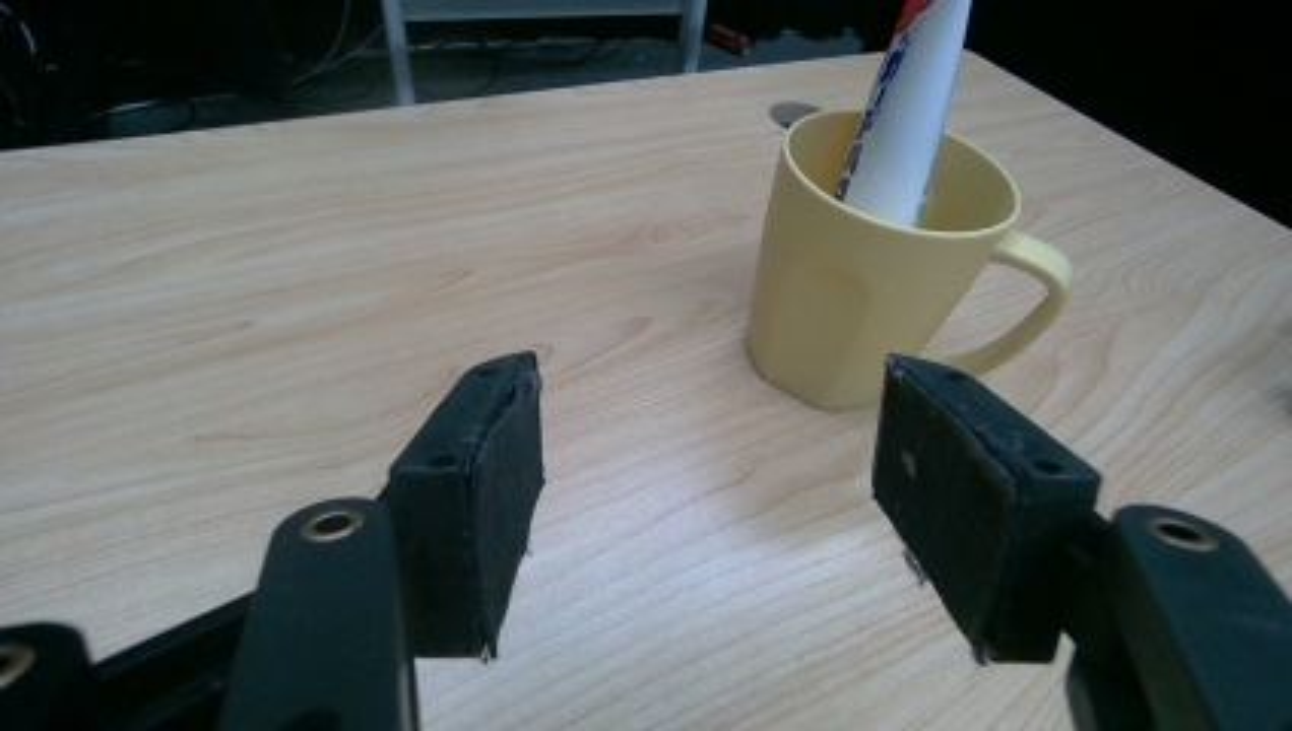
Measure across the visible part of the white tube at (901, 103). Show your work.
Actual span ≈ 2.7 cm
Edge pixels: (872, 95), (945, 116)
Span in pixels = √((945 - 872)² + (116 - 95)²) = 76 px
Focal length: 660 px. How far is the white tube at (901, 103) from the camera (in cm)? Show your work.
Depth = focal length · actual span / span in pixels = 660 · 2.7 / 76 = 23.4 cm
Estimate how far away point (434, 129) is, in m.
0.414
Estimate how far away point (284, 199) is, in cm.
34.9
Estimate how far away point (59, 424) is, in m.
0.243
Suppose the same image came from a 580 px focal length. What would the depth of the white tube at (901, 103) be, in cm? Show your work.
Depth = focal length · actual span / span in pixels = 580 · 2.7 / 76 = 20.6 cm
